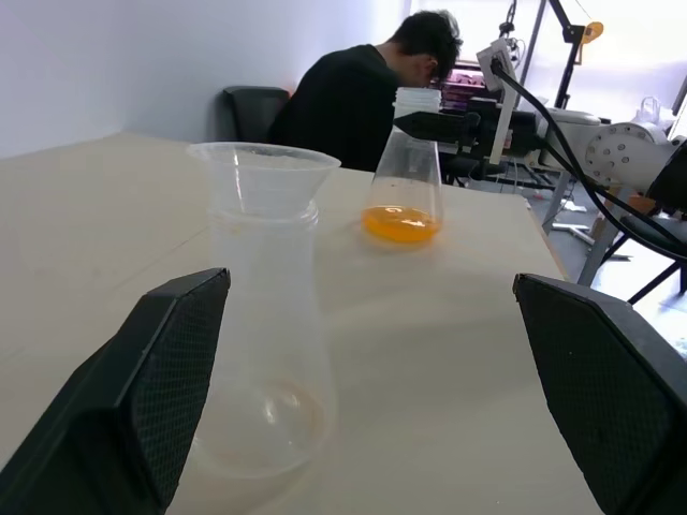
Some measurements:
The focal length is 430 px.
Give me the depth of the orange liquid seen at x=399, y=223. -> Somewhere near 43.0 cm.
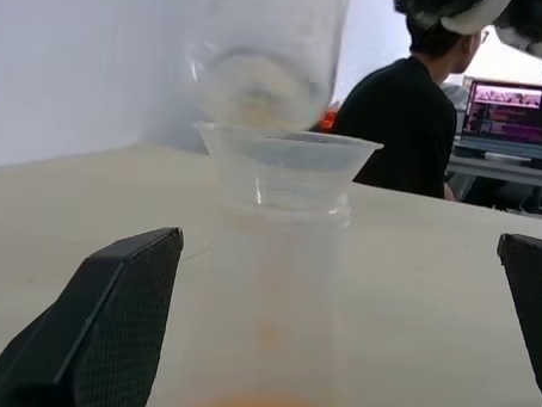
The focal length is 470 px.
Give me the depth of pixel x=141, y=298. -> Somewhere near 7.8 cm.
